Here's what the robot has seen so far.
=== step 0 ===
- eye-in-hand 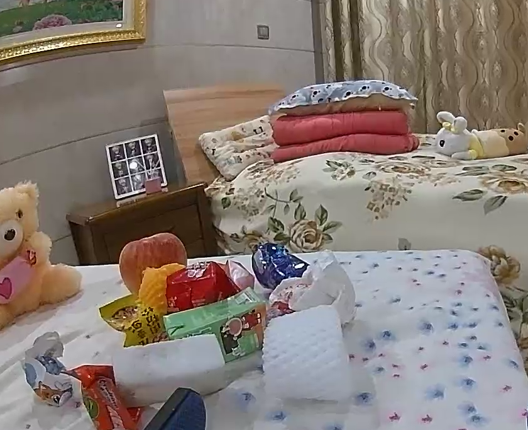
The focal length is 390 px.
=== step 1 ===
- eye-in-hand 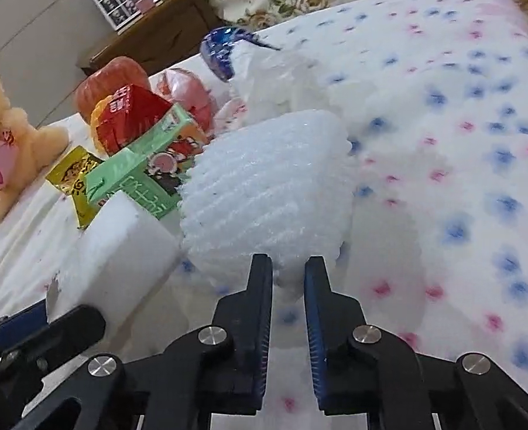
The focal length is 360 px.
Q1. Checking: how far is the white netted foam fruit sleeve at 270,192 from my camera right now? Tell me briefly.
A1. Somewhere near 11 cm.

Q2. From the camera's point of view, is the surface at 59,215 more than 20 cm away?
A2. Yes.

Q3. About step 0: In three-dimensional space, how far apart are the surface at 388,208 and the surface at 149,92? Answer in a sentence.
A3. The distance is about 130 cm.

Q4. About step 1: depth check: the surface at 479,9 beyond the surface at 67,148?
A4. No.

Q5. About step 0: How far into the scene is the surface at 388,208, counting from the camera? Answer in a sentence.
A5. That's 105 cm.

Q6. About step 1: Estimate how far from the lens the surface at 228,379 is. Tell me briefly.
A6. 7 cm, roughly.

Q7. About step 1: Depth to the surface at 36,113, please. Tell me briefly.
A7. 132 cm from the camera.

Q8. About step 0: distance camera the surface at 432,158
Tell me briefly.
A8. Approximately 122 cm.

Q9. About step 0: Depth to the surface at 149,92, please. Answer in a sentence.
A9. The camera is 176 cm from the surface at 149,92.

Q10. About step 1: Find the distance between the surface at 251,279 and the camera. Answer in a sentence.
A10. The surface at 251,279 sits about 10 cm away.

